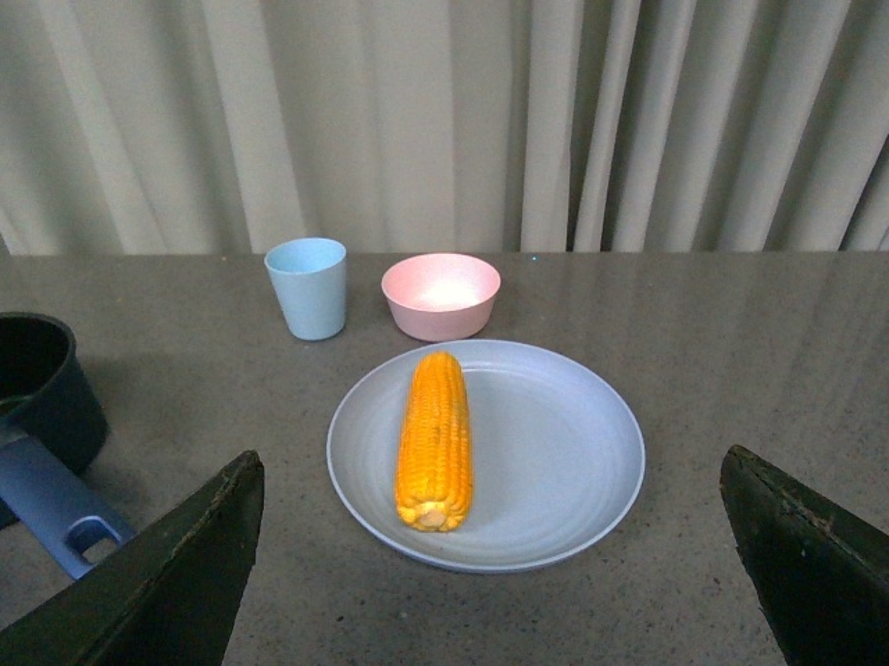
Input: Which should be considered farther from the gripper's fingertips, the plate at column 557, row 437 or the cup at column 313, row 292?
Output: cup
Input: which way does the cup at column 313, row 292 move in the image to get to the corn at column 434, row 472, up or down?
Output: down
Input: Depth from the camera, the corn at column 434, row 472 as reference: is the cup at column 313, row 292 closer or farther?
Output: farther
